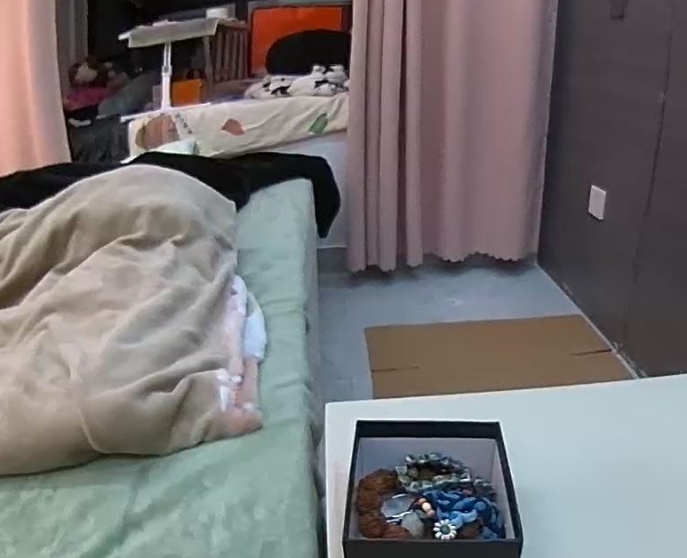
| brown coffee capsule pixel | not visible |
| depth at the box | 0.279 m |
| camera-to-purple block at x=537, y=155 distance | can't see any purple block |
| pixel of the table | x=681, y=504 |
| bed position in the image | x=12, y=549 |
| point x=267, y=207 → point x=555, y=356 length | 0.852 m |
